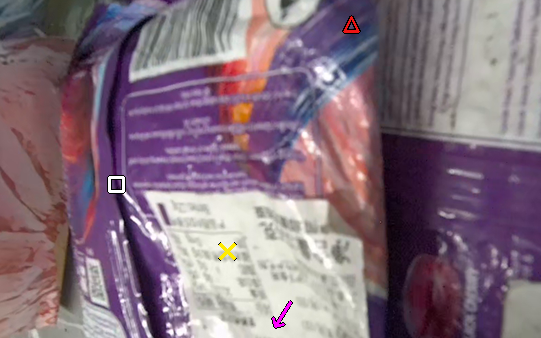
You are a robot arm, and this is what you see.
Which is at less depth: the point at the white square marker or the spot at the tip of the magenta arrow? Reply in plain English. The spot at the tip of the magenta arrow.
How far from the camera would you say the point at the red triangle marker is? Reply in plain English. I'd estimate 7.2 cm.
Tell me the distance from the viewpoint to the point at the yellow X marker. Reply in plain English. 9.5 cm from the camera.
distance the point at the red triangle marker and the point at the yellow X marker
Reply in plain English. I get 4.8 cm.
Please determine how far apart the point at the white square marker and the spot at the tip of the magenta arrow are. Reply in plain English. Roughly 5.2 cm in a straight line.
